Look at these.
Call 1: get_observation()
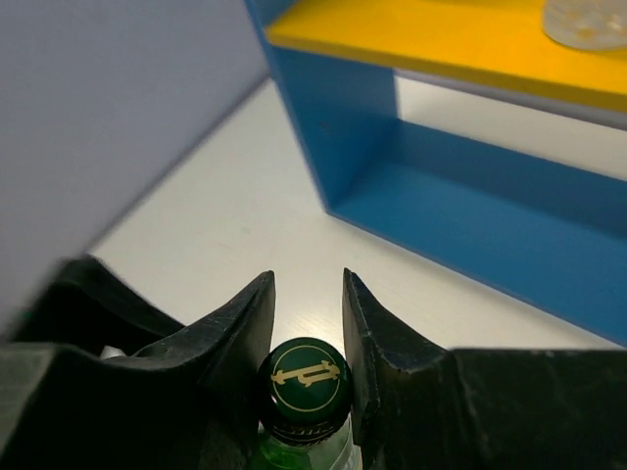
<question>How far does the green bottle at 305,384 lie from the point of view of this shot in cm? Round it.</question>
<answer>The depth is 10 cm.</answer>
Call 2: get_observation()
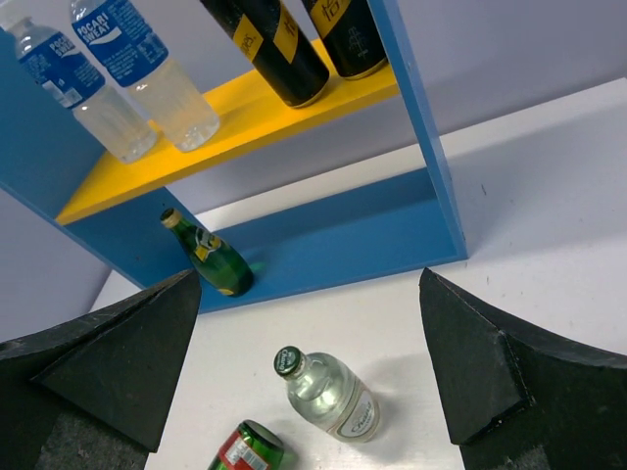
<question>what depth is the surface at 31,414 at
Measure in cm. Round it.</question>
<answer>Around 7 cm.</answer>
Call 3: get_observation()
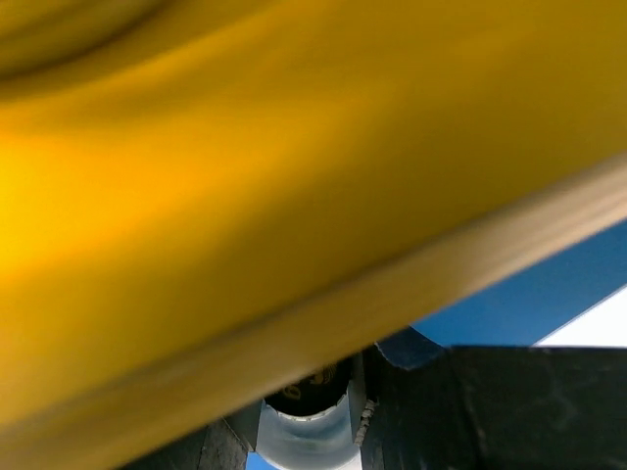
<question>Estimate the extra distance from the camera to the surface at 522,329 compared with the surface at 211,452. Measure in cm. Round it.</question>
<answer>8 cm farther.</answer>
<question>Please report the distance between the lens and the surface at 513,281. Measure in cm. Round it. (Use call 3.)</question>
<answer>It's 15 cm away.</answer>
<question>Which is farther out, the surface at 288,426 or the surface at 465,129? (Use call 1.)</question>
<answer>The surface at 465,129, it's more distant.</answer>
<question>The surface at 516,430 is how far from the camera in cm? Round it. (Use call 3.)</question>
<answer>3 cm or so.</answer>
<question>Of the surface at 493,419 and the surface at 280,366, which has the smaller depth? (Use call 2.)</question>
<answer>I'd say the surface at 493,419.</answer>
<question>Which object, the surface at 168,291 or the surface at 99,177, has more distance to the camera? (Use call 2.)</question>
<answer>Farther: the surface at 99,177</answer>
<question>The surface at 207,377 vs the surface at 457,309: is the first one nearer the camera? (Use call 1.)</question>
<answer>Yep.</answer>
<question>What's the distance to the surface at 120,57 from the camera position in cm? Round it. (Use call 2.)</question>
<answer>Estimated at 38 cm.</answer>
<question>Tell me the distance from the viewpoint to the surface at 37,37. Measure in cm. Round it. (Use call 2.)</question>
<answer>The surface at 37,37 sits about 42 cm away.</answer>
